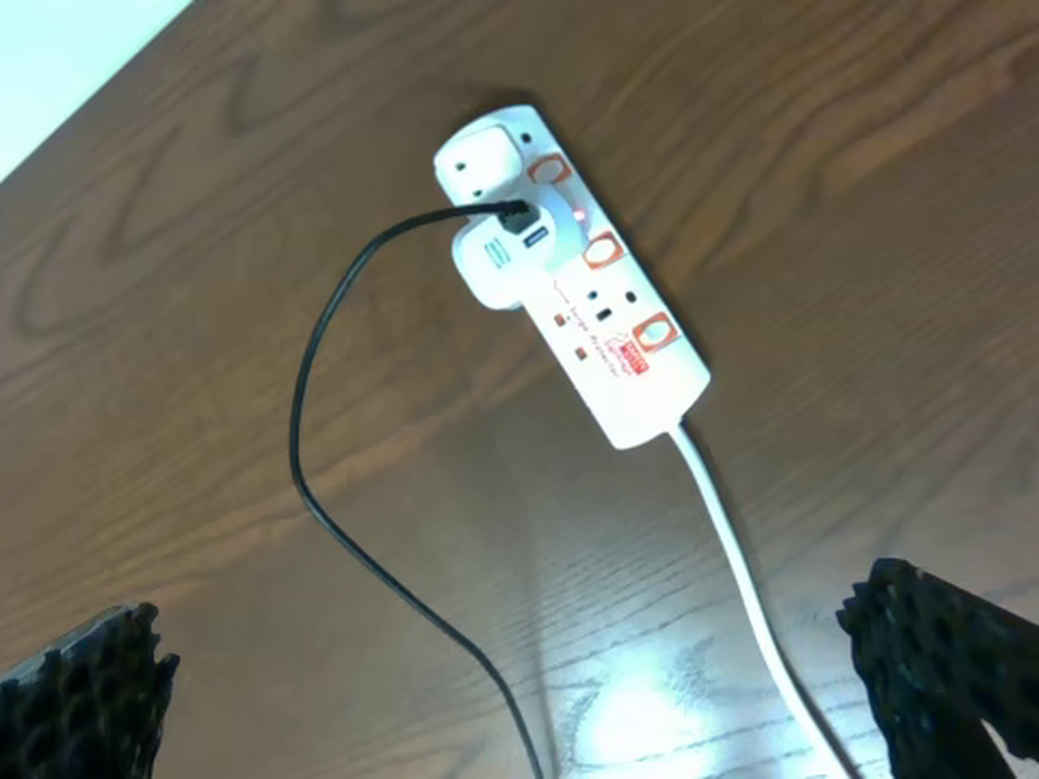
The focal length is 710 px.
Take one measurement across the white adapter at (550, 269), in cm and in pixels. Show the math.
Real size ≈ 20.5 cm
Edges: (458, 133), (661, 432)
Size in pixels = √((661 − 458)² + (432 − 133)²) = 361 px
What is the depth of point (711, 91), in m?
0.389
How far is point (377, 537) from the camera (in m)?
0.462
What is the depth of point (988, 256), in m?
0.354
